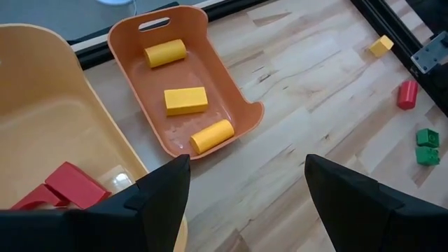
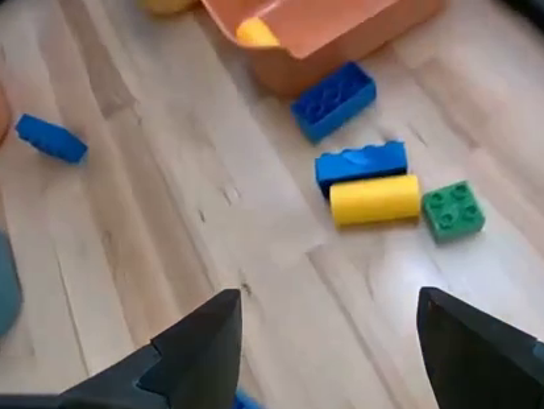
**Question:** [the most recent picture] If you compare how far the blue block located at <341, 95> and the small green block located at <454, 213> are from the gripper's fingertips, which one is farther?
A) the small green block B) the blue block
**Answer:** B

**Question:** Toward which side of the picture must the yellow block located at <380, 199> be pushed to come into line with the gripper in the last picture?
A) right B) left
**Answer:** B

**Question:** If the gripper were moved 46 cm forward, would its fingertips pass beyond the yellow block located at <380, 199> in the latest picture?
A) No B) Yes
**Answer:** B

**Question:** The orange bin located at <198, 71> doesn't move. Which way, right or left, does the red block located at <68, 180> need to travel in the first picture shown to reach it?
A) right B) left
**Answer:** A

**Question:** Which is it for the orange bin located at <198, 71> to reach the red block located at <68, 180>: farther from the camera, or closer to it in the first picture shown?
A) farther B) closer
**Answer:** B

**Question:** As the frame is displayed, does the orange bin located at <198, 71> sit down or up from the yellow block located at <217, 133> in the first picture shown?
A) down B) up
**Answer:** B

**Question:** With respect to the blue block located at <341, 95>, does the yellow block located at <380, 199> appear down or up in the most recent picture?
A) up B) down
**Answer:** B

